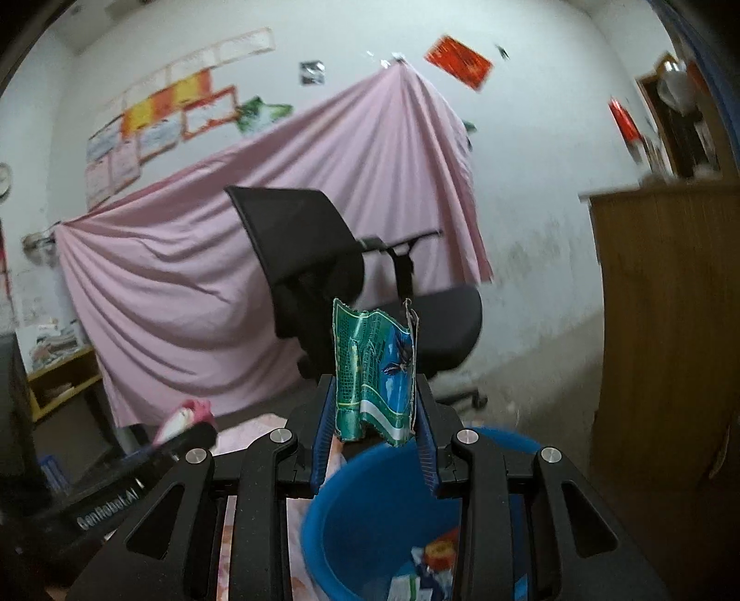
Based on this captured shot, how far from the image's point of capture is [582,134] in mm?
1167

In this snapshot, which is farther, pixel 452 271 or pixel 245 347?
pixel 452 271

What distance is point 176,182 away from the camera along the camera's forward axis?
86.0 centimetres

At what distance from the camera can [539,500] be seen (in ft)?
0.167

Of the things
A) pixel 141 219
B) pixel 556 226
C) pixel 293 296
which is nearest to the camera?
pixel 293 296

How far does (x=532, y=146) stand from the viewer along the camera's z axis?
113.3cm

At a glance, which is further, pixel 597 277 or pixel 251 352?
pixel 597 277

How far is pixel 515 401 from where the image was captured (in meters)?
0.984

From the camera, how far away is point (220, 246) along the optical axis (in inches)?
37.67

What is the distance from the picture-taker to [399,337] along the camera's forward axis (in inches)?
4.42

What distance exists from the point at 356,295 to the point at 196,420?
0.887m

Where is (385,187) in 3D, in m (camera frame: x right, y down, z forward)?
(0.072, -0.477, 1.041)

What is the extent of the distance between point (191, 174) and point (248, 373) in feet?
2.701

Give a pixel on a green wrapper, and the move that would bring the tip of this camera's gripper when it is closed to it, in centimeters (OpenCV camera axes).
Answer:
(375, 370), offset (0.2, -1.3, -2.1)

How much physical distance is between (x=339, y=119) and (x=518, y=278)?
1.077m

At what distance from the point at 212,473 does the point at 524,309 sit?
144.3cm

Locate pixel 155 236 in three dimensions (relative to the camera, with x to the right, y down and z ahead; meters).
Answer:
(-0.853, -0.294, 0.892)

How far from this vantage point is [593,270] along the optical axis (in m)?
1.300
